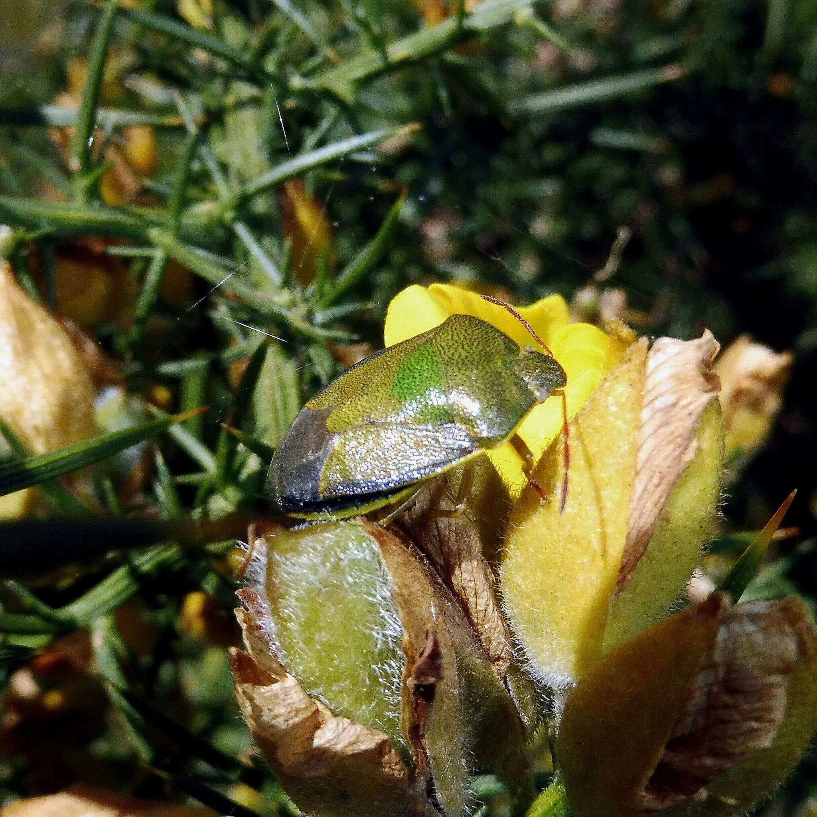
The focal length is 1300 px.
Measured across, the shield bug comes to 6mm.
The longest visible dimension of the shield bug is 12mm.
In the real scene, the dried brown petal seen at (666, 434) and the shield bug seen at (414, 418) are separated by 10mm, point to point.
Looking through the camera, the dried brown petal seen at (666, 434) is about 47mm away.
The estimated depth of the shield bug from the camera is 50mm.
